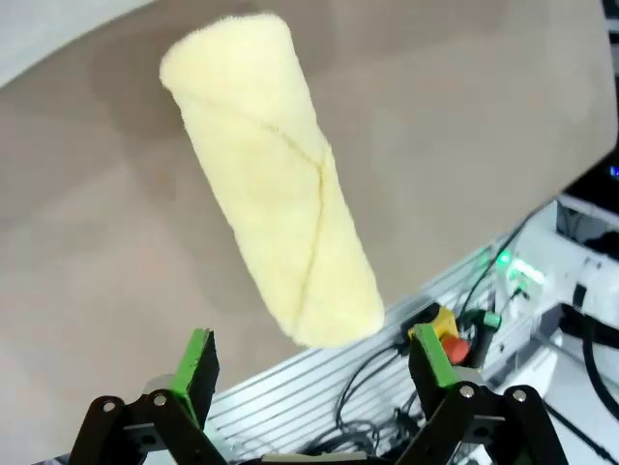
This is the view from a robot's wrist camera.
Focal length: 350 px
In reality, the pale yellow towel located at (274,257) is 7.4cm wide.
The range from the camera to the pale yellow towel located at (274,257) is 20.8cm.
